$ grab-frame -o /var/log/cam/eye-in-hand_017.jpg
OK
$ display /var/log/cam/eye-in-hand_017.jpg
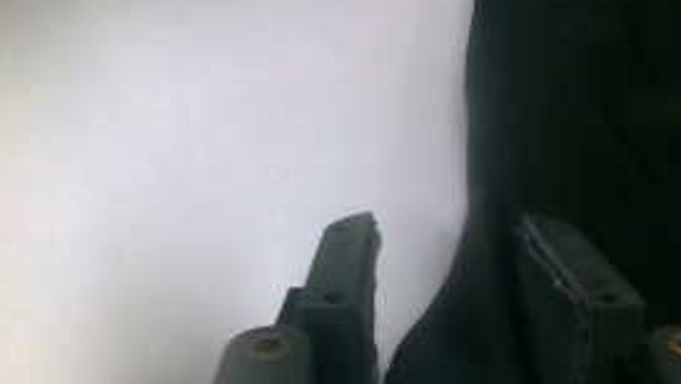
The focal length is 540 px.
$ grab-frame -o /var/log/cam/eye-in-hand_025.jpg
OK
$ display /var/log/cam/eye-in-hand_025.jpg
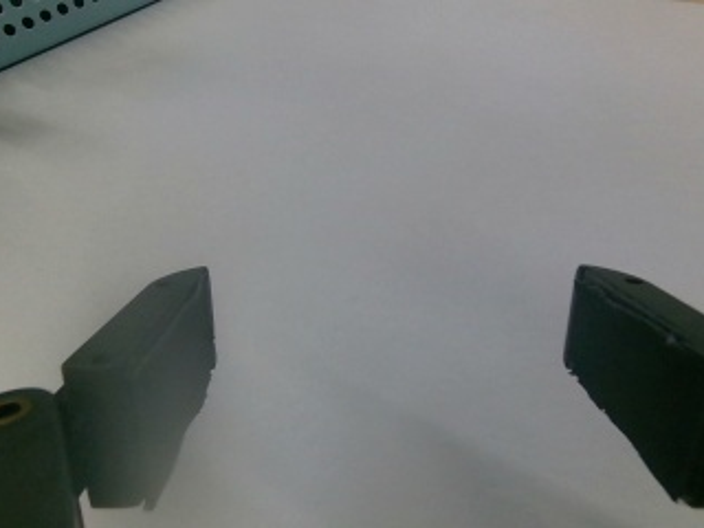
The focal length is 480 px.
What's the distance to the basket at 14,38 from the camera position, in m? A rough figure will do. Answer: 0.36 meters
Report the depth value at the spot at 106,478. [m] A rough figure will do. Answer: 0.07 meters
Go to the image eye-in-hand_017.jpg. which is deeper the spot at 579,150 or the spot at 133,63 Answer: The spot at 133,63
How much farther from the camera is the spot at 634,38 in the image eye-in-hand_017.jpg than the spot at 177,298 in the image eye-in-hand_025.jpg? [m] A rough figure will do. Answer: 0.08 meters
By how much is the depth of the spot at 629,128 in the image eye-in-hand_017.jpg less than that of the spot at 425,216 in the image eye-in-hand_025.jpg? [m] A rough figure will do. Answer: 0.06 meters
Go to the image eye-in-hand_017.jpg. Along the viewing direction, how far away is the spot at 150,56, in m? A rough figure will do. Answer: 0.19 meters
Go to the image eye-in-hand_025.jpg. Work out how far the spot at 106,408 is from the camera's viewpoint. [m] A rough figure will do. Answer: 0.06 meters
